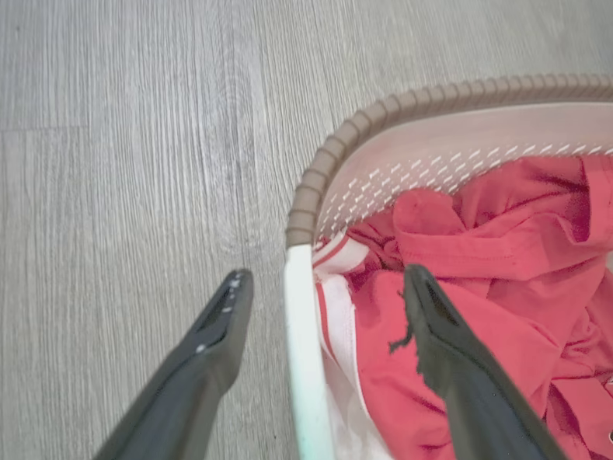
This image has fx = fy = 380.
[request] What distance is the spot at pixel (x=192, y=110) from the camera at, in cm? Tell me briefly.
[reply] I'd estimate 30.5 cm.
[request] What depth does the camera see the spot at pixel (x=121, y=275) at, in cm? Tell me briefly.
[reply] It's roughly 27.1 cm from the lens.
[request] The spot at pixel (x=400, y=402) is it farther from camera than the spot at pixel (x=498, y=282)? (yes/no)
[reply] No.
